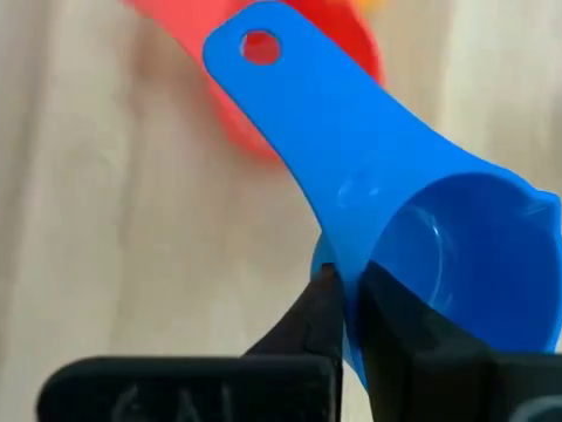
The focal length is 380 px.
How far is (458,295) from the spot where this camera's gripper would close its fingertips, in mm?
55

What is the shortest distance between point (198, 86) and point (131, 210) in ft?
0.253

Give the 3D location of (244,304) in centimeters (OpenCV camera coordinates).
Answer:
(-2.1, 5.4, 22.4)

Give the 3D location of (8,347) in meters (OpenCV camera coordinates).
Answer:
(-0.132, 0.066, 0.192)

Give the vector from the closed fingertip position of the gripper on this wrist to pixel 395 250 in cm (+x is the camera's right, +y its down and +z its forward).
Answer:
(2.3, -0.5, 2.4)

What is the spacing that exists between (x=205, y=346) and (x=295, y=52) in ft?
0.571

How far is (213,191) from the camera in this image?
219 mm

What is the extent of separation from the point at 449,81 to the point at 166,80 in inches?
7.43

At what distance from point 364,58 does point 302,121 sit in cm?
11.4

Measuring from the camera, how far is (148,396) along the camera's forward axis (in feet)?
0.122

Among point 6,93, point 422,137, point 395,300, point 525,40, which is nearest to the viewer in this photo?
point 395,300

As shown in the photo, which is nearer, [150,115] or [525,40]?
[150,115]

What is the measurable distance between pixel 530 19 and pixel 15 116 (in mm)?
351

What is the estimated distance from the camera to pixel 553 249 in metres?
0.116

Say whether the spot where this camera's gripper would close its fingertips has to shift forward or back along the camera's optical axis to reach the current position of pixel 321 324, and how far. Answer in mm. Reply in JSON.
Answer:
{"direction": "back", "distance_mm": 40}

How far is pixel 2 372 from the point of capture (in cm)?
19.2

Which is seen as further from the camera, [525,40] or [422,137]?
[525,40]

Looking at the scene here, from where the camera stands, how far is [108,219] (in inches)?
8.03

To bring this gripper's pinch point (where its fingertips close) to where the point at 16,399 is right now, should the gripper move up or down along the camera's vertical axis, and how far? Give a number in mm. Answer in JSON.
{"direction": "down", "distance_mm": 73}

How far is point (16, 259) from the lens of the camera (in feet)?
0.633

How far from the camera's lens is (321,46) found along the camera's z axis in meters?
0.098

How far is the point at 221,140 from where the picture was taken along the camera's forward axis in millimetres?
220

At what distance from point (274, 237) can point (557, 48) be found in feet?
0.908

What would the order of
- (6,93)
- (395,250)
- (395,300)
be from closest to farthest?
(395,300) < (395,250) < (6,93)

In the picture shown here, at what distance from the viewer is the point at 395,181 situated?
9.7cm

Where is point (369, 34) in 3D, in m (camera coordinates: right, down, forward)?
(0.044, -0.087, 0.186)

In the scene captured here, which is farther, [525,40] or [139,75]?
[525,40]
